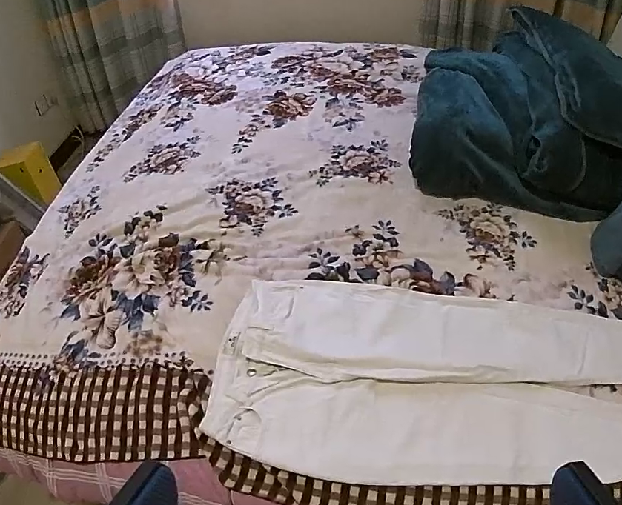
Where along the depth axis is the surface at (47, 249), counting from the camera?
1.138 metres
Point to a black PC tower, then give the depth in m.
not in the image
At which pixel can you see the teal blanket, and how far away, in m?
(551, 125), 0.984 metres
